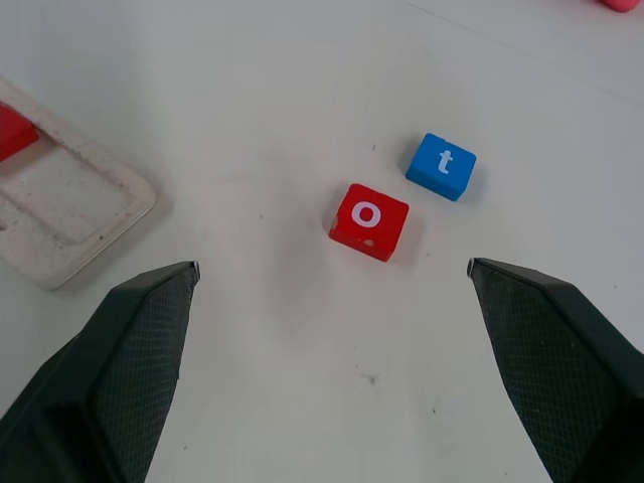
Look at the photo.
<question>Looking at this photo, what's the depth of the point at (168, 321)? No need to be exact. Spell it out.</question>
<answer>three inches</answer>
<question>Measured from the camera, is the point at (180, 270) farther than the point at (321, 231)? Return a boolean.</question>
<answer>false</answer>
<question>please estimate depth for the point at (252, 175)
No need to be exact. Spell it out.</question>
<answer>eight inches</answer>
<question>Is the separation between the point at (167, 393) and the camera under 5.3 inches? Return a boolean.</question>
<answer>true</answer>
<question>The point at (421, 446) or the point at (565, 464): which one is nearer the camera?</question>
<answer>the point at (565, 464)</answer>
